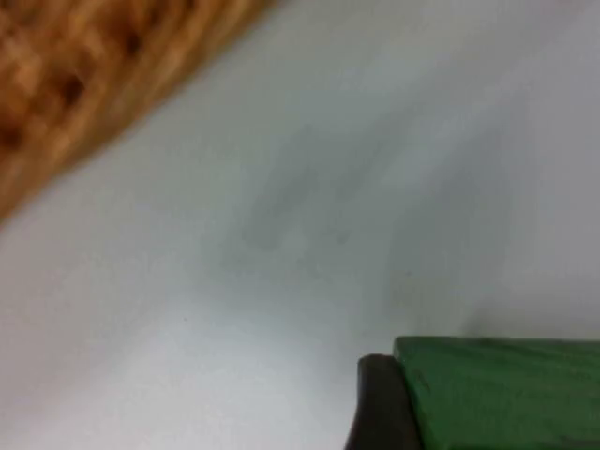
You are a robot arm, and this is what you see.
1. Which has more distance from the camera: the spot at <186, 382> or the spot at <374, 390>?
The spot at <186, 382>
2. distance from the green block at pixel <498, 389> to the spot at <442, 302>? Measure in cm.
About 5.6 centimetres
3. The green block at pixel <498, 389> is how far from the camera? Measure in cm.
About 9.9 centimetres
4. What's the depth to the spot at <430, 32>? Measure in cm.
About 14.4 centimetres
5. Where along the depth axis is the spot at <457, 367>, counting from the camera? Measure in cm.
About 10.6 centimetres
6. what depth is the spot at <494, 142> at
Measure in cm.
About 14.8 centimetres
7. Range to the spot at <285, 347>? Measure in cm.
About 15.6 centimetres
